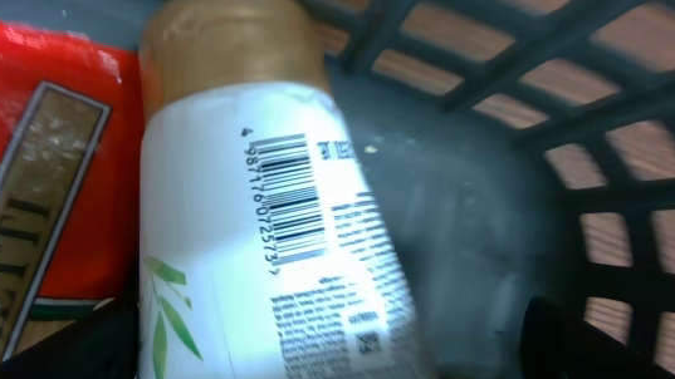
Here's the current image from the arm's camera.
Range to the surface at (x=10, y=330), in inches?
About 3.7 inches.
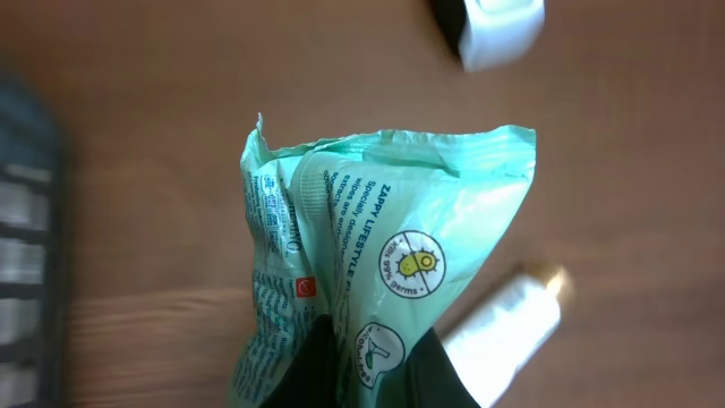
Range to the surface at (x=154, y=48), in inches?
About 14.9 inches.
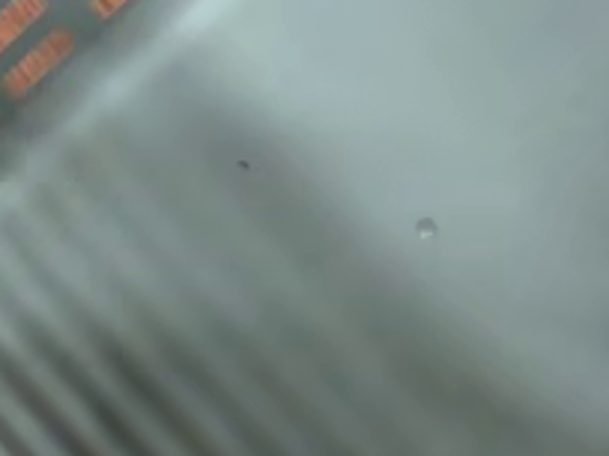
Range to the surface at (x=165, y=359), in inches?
About 11.8 inches.
